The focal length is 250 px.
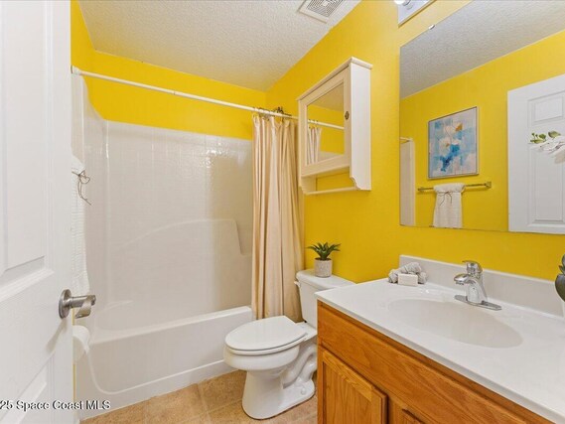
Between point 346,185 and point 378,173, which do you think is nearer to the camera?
point 378,173

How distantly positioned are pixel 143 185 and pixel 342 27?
6.10ft

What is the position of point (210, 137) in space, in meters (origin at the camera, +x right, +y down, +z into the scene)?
(-0.66, -0.69, 2.33)

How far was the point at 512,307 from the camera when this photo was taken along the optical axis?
2.61ft

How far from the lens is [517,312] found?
2.51 feet

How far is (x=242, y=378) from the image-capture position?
1.69 meters

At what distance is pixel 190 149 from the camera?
7.42ft

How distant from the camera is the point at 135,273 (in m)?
2.03

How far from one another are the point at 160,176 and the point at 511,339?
233cm

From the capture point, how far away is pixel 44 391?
1.73ft

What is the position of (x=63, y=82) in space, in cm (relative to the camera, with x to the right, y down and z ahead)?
(-55, -32, 65)

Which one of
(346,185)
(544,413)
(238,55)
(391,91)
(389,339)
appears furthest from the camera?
(238,55)

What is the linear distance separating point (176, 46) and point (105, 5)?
0.44m

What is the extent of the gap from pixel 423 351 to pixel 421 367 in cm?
5

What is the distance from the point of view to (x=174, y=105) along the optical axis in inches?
87.7

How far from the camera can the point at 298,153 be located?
1.83 metres

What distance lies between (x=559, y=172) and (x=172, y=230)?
2332 mm

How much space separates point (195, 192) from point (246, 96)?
1073 millimetres

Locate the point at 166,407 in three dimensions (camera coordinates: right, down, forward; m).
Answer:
(-0.66, 1.12, 1.46)

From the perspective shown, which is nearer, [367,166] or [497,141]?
[497,141]

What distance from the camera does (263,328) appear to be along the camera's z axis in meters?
1.46

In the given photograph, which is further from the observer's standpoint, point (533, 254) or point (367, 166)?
point (367, 166)

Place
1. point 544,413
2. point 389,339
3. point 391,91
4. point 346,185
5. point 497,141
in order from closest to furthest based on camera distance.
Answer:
point 544,413
point 389,339
point 497,141
point 391,91
point 346,185
